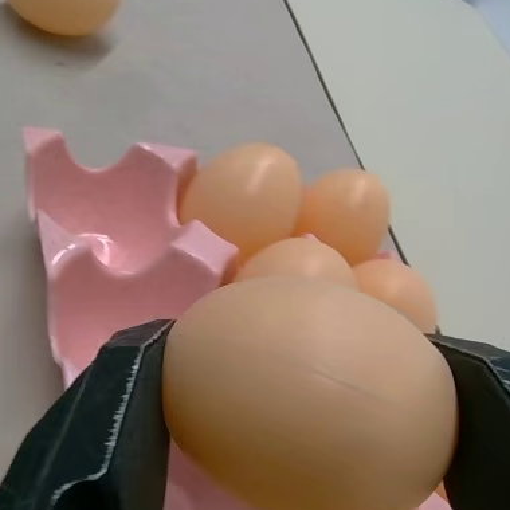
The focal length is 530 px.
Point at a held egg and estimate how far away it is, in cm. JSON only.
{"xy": [309, 401], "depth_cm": 7.4}
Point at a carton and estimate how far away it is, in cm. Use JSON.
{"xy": [109, 248], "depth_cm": 17.3}
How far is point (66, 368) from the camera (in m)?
0.135
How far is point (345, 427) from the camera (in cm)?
7.3
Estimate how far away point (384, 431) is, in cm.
7.4
